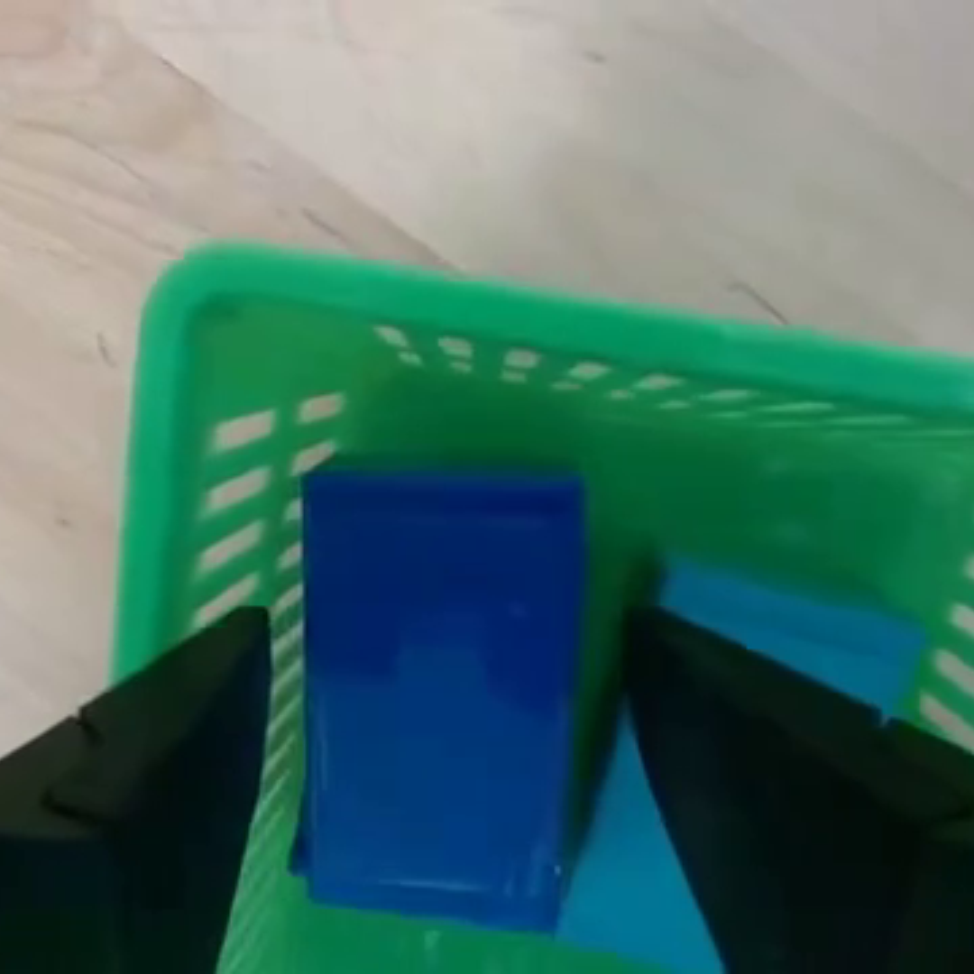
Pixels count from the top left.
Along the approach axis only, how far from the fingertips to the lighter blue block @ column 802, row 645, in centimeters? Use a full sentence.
The axial distance from the jaws to the lighter blue block @ column 802, row 645 is 0.8 cm.
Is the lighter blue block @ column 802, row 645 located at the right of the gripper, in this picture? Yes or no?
Yes
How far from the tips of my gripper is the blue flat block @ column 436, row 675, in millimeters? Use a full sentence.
The straight-line distance between the gripper tips and the blue flat block @ column 436, row 675 is 5 mm.
